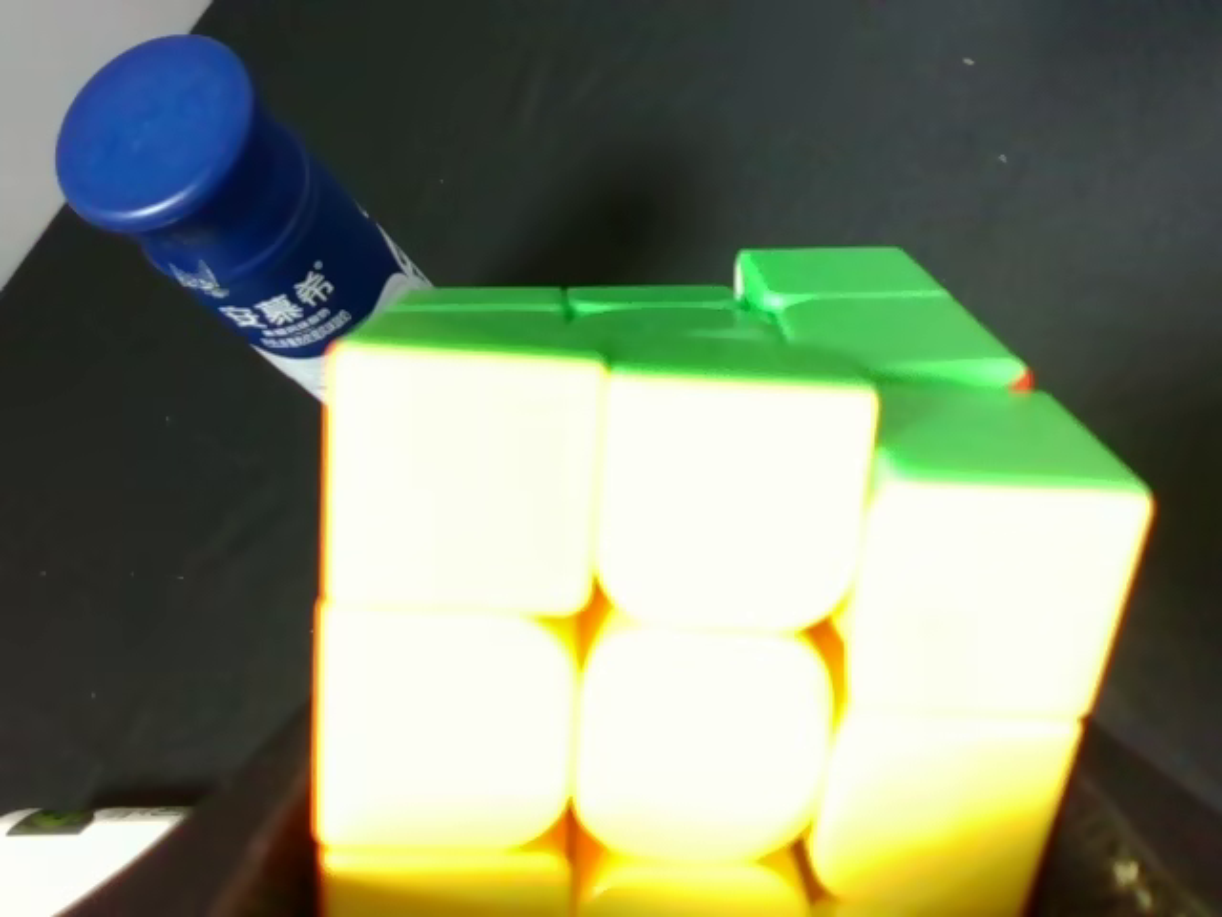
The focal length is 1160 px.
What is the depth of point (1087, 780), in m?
0.086
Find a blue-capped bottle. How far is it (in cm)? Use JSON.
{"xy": [172, 157], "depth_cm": 24.5}
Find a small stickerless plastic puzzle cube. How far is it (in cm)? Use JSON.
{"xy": [722, 600], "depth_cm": 8.3}
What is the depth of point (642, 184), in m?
0.435
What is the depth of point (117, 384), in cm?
47.0
